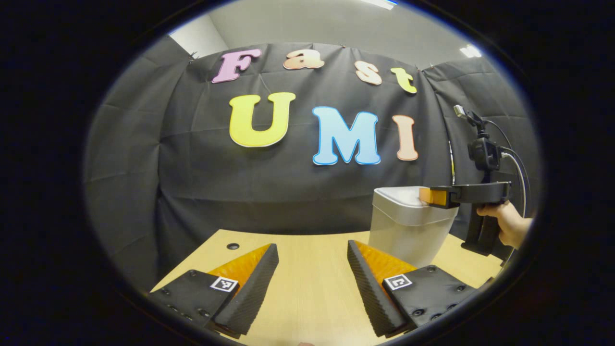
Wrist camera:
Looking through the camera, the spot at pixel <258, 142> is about 68.5 centimeters away.
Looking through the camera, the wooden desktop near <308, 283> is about 34.7 centimeters away.
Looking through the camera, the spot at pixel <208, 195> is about 66.7 centimeters away.
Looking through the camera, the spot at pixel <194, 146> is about 64.2 centimeters away.
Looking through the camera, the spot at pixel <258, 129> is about 69.0 centimeters away.
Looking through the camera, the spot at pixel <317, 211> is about 72.8 centimeters away.
